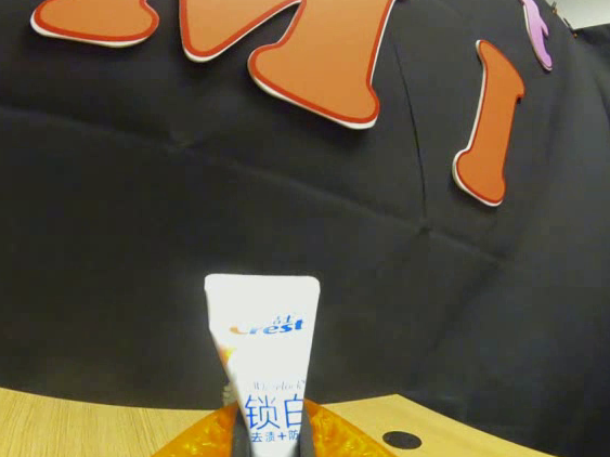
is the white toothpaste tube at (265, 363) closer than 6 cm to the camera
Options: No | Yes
No
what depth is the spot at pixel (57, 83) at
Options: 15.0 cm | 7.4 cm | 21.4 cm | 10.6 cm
21.4 cm
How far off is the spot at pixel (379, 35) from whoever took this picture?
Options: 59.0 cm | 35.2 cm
35.2 cm
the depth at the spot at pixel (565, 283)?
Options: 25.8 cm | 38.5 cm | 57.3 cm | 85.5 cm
57.3 cm
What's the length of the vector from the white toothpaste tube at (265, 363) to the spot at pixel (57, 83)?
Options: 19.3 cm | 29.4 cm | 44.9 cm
29.4 cm
